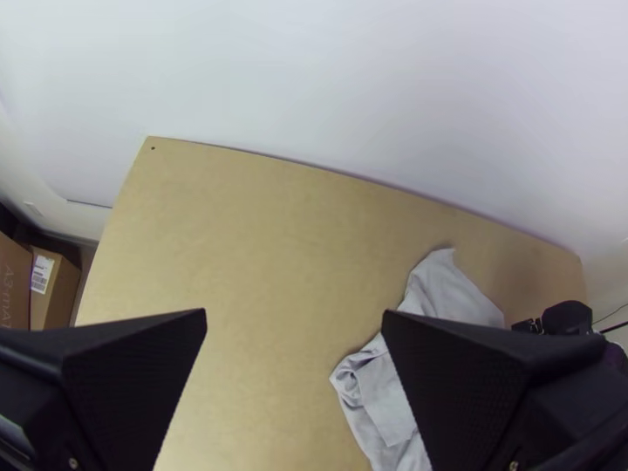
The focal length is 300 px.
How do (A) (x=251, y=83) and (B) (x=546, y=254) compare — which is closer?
(A) (x=251, y=83)

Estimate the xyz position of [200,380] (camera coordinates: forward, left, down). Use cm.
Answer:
(34.0, 14.6, 19.0)

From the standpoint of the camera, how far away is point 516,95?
0.335 m

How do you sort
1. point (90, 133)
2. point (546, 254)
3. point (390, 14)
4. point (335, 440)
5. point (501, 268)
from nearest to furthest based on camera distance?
1. point (390, 14)
2. point (335, 440)
3. point (90, 133)
4. point (501, 268)
5. point (546, 254)

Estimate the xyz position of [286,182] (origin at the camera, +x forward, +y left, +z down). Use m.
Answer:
(0.499, 0.045, -0.088)

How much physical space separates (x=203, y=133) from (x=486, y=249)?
59.6 cm

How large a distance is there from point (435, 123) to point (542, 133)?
207mm

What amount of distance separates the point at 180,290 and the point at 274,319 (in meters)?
0.136

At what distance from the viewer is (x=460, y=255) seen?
21.16 inches

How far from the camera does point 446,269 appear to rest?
0.510m

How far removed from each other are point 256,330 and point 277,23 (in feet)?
1.302

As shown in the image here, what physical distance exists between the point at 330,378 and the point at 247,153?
0.386 meters

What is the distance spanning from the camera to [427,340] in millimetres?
79

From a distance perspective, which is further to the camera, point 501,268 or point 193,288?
point 501,268

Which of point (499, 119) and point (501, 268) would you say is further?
point (501, 268)

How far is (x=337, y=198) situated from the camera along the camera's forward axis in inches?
20.12

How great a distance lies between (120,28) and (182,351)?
17.02 inches

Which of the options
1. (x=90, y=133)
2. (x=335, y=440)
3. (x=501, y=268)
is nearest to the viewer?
(x=335, y=440)

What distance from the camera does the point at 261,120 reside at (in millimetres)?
447

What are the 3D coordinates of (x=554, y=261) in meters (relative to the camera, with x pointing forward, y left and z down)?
(0.632, -0.665, 0.068)

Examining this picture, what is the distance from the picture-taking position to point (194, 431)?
0.307m

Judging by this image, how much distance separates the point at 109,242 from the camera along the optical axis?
0.379 m

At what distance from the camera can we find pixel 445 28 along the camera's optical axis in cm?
27.4
